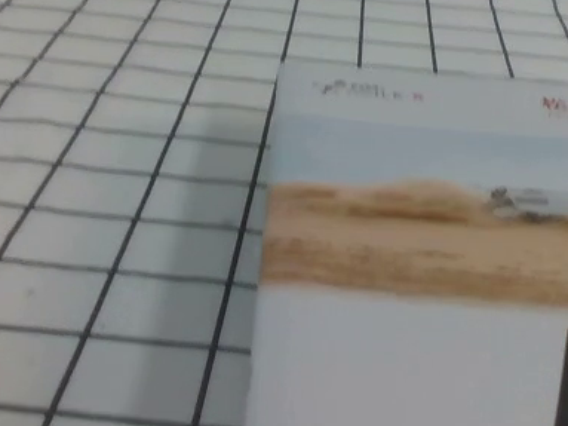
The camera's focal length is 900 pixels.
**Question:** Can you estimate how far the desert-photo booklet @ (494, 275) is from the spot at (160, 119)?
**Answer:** Best guess: 24.5 cm.

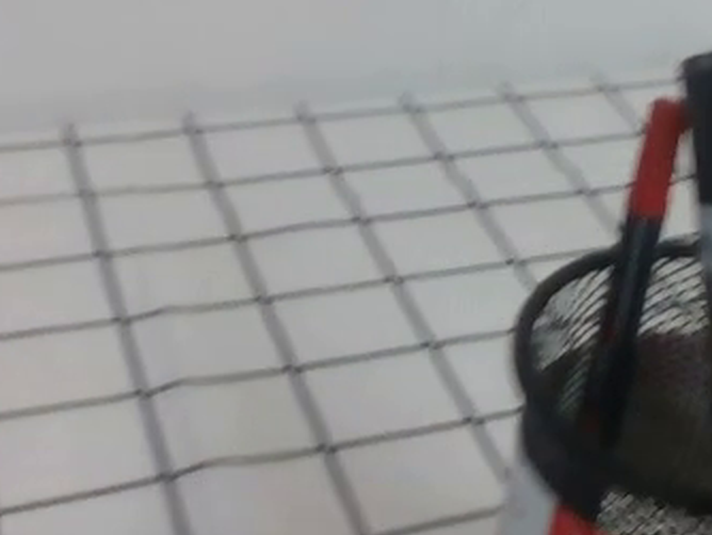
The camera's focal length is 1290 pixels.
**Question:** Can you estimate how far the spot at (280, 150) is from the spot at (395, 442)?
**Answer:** Best guess: 19.2 cm.

